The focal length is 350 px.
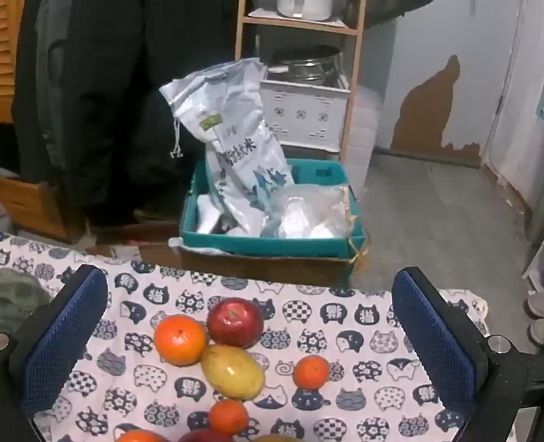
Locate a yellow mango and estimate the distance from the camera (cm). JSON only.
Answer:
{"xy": [233, 370], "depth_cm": 36.1}

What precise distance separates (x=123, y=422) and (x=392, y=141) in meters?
1.701

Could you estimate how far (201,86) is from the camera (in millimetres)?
595

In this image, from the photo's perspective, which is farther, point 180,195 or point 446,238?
point 446,238

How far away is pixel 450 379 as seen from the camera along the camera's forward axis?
0.243ft

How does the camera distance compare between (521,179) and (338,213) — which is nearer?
(338,213)

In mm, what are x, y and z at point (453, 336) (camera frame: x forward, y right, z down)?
(76, 46, 30)

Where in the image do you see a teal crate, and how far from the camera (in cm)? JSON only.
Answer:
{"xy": [266, 220], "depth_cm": 69.3}

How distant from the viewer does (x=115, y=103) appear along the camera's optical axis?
2.006 feet

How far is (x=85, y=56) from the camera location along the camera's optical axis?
1.755ft

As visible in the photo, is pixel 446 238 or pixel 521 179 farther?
pixel 521 179

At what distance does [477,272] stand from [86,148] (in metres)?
1.284

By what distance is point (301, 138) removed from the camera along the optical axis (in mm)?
843

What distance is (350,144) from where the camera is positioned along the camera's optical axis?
4.040 feet

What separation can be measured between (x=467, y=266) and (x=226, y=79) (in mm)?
1055

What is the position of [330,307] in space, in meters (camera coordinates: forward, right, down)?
(0.487, 0.084, 0.126)

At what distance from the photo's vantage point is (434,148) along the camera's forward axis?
1.691m

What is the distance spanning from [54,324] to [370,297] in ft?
1.565

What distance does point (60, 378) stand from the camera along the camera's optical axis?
0.073 meters
